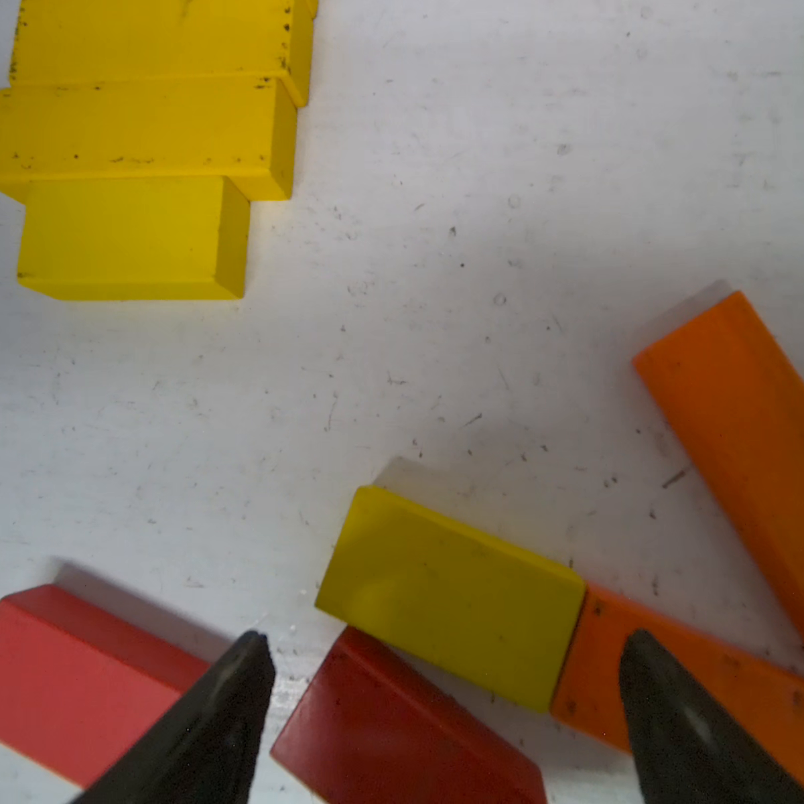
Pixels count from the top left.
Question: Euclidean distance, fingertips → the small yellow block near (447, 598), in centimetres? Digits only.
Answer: 1.6

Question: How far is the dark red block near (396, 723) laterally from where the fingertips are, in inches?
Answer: left 0.5

